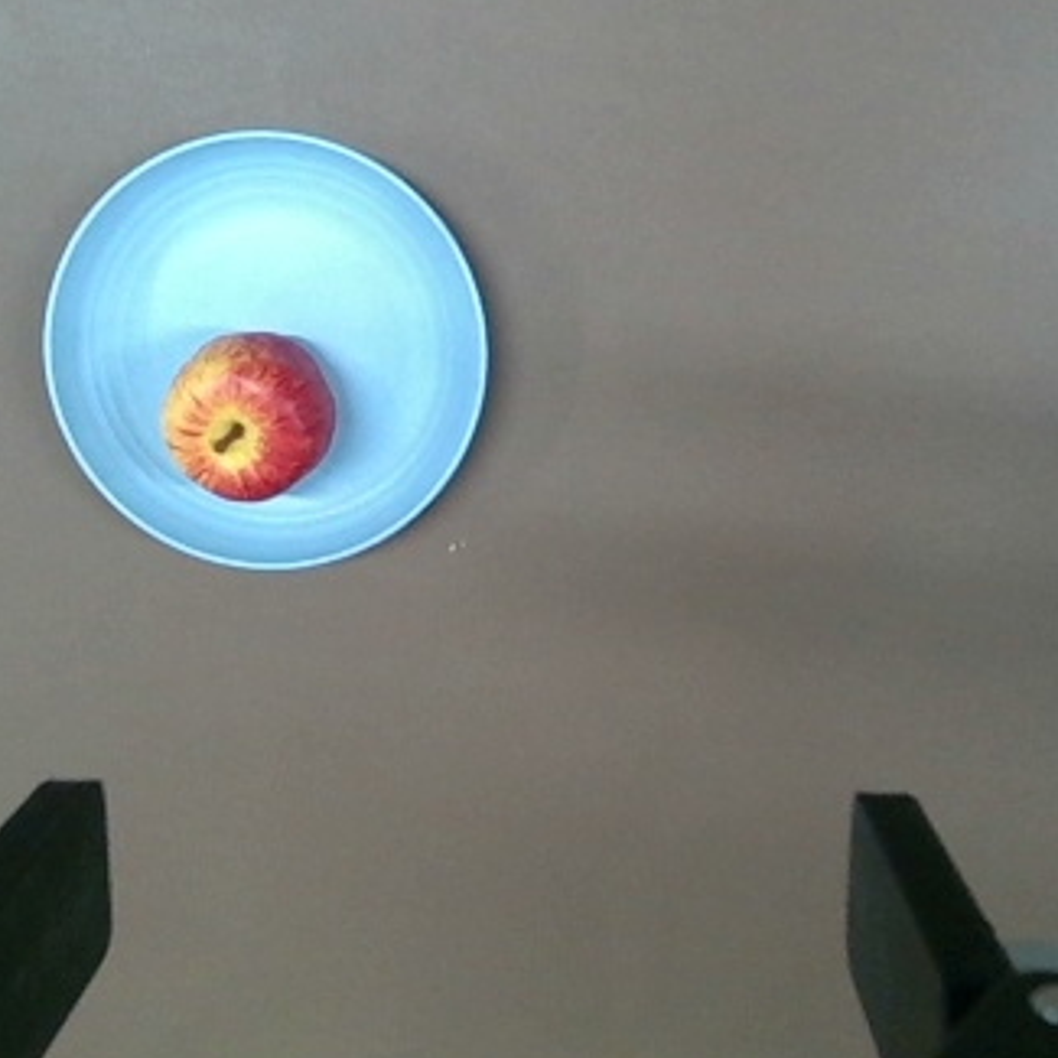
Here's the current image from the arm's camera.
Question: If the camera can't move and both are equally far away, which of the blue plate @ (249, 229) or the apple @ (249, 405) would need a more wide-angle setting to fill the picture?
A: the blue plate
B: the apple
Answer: A

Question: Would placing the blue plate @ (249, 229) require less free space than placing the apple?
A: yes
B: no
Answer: B

